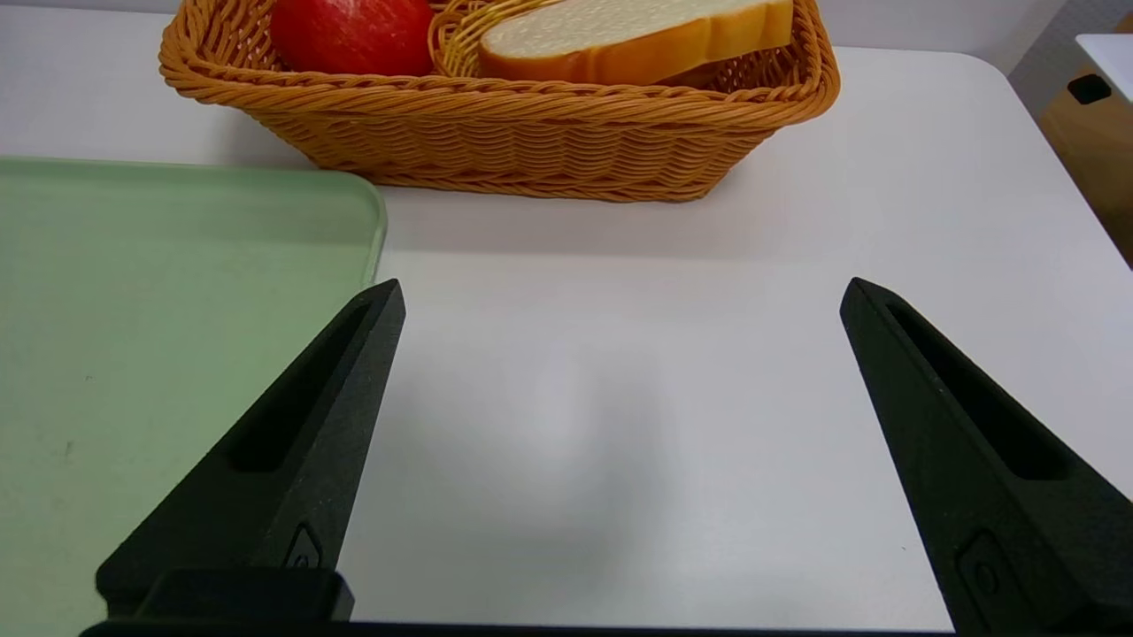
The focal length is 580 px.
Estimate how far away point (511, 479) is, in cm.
23.5
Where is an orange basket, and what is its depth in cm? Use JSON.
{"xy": [531, 142], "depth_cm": 27.7}
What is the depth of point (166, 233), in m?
0.30
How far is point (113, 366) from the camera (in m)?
0.25
